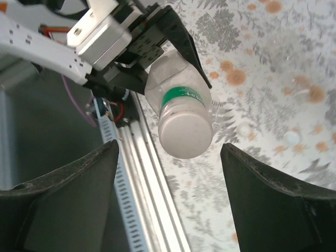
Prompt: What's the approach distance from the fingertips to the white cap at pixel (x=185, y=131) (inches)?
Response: ~0.5 inches

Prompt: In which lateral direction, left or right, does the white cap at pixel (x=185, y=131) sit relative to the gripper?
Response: Right

